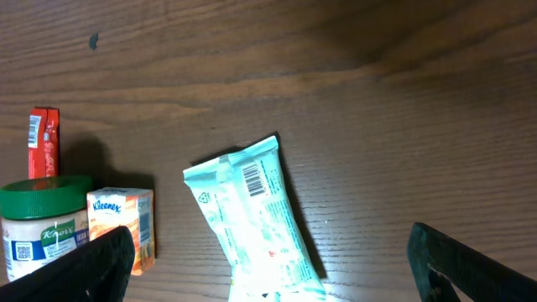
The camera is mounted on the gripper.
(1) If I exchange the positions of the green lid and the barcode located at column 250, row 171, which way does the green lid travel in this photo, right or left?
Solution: Right.
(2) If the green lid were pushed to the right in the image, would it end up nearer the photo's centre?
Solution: Yes.
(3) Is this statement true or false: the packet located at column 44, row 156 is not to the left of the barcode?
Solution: False.
